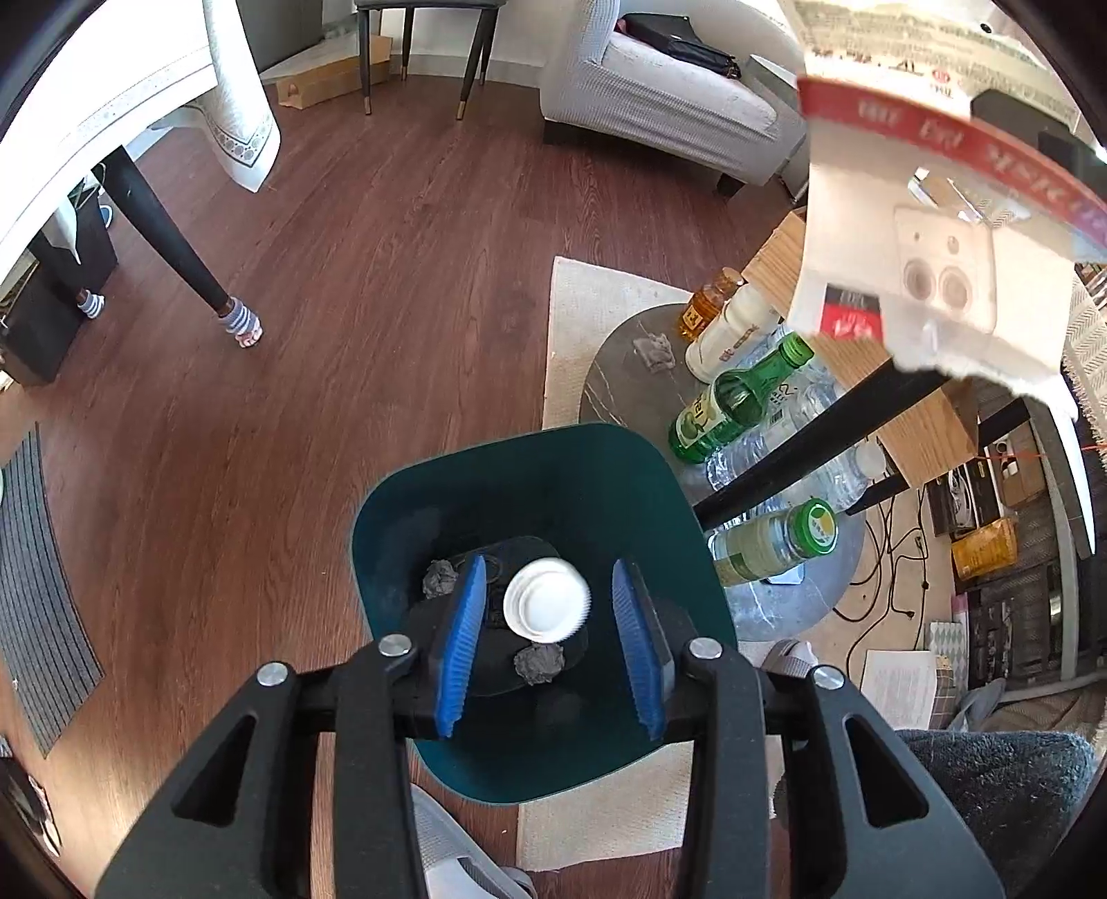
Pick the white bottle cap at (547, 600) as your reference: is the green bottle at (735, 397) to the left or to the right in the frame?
right
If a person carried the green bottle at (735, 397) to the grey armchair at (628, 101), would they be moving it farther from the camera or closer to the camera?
farther
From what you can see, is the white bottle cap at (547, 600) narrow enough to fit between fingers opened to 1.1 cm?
nope
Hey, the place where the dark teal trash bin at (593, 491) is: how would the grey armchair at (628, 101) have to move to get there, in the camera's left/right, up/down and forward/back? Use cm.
left: 15 cm, down: 90 cm, back: 37 cm
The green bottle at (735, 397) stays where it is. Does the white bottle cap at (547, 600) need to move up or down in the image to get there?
up
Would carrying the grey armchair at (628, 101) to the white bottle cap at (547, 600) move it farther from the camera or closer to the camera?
closer
